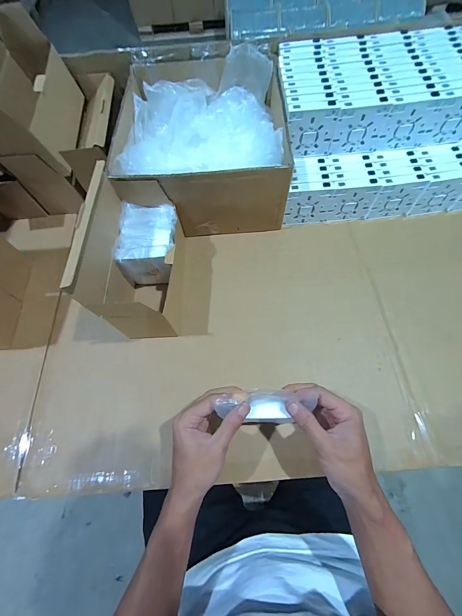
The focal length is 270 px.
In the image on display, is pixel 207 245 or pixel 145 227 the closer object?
pixel 145 227

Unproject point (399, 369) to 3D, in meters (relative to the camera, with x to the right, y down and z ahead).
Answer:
(0.273, 0.101, 0.434)

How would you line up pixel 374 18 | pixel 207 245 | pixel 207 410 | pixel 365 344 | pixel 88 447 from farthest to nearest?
pixel 374 18 → pixel 207 245 → pixel 365 344 → pixel 88 447 → pixel 207 410

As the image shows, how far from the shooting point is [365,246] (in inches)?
21.67

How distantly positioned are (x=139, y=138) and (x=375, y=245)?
529mm

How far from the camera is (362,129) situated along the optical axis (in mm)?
483

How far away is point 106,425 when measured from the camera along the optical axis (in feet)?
1.376

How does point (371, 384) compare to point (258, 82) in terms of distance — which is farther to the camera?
point (258, 82)

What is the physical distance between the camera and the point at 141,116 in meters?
0.533

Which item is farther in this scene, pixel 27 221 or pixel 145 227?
pixel 27 221

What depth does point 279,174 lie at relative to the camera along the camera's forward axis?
43.7cm

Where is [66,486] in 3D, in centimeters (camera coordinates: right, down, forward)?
(-23.1, 25.1, 37.5)

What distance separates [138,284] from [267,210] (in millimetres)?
287

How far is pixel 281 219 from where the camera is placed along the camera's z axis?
1.782 feet

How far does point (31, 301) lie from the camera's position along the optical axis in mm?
531

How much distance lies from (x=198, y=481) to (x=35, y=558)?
1140 mm

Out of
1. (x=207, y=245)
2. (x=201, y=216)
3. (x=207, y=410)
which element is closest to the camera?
(x=207, y=410)

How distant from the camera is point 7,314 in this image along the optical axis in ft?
1.577

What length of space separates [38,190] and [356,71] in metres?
0.660

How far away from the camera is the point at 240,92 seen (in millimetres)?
562

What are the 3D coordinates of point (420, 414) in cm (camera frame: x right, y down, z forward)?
(28.3, 15.9, 39.8)

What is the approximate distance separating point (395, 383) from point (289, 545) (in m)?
0.292

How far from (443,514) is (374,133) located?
1274mm
